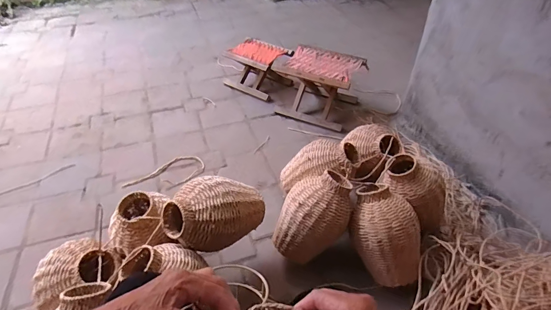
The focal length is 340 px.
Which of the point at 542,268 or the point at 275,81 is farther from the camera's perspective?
the point at 275,81

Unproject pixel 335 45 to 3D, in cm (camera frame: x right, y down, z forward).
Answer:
(39.4, -71.9, 221.9)

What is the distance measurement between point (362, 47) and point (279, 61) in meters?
0.837

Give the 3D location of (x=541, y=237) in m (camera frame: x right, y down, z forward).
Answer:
(0.777, 0.241, 0.991)

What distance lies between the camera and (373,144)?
1068mm

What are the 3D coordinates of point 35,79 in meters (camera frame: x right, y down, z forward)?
(-1.263, -0.396, 1.786)

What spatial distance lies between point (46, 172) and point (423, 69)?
59.20 inches

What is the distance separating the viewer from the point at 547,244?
39.44 inches

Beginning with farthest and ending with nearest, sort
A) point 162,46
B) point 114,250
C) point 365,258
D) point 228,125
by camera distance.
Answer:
point 162,46, point 228,125, point 365,258, point 114,250

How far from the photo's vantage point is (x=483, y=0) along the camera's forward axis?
3.339 feet

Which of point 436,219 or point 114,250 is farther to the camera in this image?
point 436,219

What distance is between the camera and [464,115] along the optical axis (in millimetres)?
1191

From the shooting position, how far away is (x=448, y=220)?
3.739 feet

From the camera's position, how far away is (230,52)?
1.596 metres

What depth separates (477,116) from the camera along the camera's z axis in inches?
44.96

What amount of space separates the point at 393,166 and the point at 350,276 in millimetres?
358

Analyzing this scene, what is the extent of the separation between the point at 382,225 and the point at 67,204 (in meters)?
1.017

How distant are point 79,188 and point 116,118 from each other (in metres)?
0.427

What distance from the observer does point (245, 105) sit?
5.332ft

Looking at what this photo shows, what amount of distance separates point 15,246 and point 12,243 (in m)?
0.017

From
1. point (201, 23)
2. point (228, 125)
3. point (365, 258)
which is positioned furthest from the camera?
point (201, 23)

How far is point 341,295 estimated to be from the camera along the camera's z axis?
0.333 meters

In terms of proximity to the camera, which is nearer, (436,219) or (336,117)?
(436,219)
